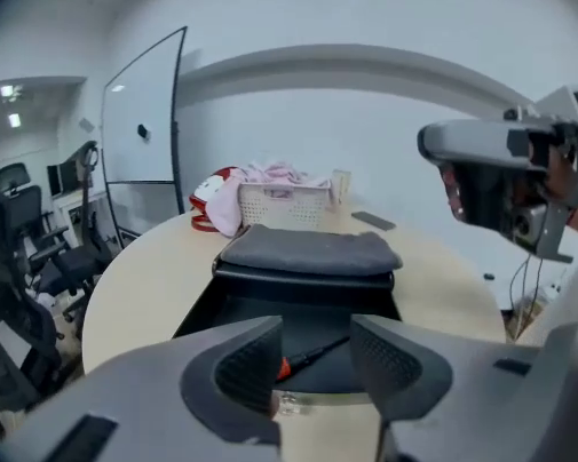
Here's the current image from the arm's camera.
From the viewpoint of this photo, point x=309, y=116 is 75.1 centimeters away.
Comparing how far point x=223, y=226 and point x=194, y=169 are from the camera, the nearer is point x=223, y=226.
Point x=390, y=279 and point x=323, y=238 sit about 12.9 centimeters from each other.
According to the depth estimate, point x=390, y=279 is 19.0 centimeters from the camera.
